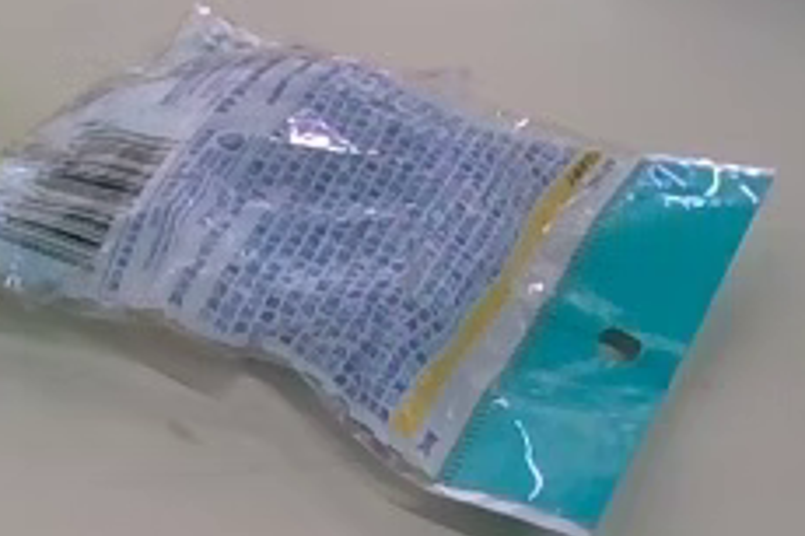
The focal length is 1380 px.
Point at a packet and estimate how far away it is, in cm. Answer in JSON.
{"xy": [348, 257], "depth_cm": 18.3}
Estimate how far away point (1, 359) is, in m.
0.17
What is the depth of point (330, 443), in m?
0.17
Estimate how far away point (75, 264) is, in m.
0.18
